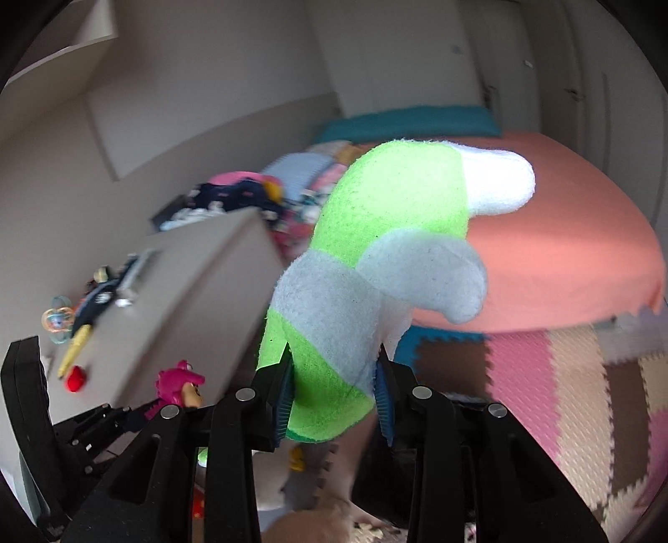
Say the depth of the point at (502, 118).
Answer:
Looks like 251.7 cm.
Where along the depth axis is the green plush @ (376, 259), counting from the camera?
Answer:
It's roughly 11.5 cm from the lens.
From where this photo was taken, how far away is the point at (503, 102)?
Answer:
The point at (503, 102) sits about 235.5 cm away.
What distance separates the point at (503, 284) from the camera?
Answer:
Its depth is about 69.7 cm.
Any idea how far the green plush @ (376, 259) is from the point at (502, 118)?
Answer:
411.9 cm or so.
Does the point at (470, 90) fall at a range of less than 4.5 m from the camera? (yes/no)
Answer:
Yes
